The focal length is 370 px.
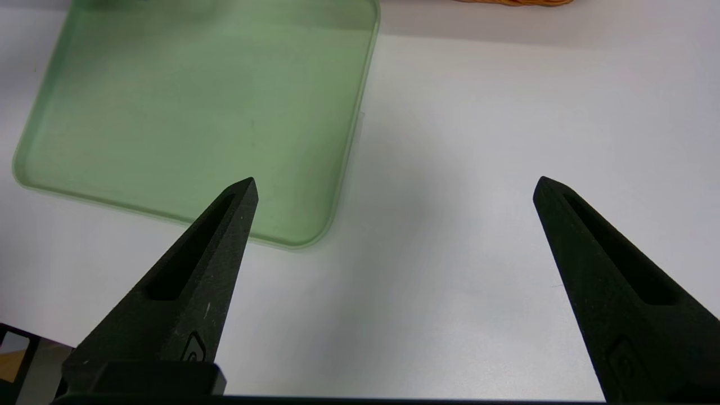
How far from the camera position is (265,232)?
34.3 cm

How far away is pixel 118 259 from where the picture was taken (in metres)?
0.368

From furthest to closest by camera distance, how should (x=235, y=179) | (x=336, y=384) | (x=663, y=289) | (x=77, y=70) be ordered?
1. (x=77, y=70)
2. (x=235, y=179)
3. (x=336, y=384)
4. (x=663, y=289)

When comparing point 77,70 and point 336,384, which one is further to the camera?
point 77,70

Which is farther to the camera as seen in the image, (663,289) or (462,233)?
(462,233)

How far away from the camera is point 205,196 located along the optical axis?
0.362 metres

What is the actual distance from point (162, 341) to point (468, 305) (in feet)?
0.883

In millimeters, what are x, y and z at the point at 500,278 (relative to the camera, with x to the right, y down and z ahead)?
(113, 60, 297)

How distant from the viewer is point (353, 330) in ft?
1.019

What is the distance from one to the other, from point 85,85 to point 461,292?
0.470 m

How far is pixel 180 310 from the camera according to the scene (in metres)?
0.070

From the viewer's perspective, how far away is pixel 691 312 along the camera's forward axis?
0.221 feet

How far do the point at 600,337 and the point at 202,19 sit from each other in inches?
18.36

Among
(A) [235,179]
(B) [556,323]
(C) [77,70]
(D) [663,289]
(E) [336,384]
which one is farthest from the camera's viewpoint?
(C) [77,70]

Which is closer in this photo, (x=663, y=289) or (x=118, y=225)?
(x=663, y=289)

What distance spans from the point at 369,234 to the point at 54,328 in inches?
13.23

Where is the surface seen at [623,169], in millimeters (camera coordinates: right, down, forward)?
(214, -29, 296)

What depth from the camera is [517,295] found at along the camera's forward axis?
0.292 m

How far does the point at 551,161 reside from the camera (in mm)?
308

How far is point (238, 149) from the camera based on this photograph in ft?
1.199

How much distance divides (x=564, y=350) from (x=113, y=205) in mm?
443

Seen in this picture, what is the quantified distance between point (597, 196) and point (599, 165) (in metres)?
0.027

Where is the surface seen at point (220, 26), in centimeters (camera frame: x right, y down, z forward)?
(-15.7, -19.7, 40.0)
